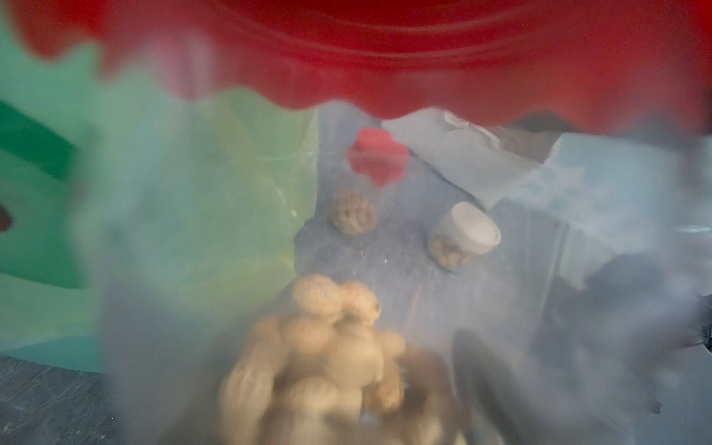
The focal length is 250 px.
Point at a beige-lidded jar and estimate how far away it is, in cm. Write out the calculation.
Position in the image: (465, 235)
Edge pixels: (439, 264), (485, 214)
Apparent size = sqrt((485 - 439)^2 + (264 - 214)^2) = 68 px
Physical size ≈ 9.4 cm
Depth = focal length * physical size / apparent size = 250 * 9.4 / 68 = 34.6 cm
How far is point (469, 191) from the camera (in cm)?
52.6
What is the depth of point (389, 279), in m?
0.326
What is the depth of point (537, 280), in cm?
42.9
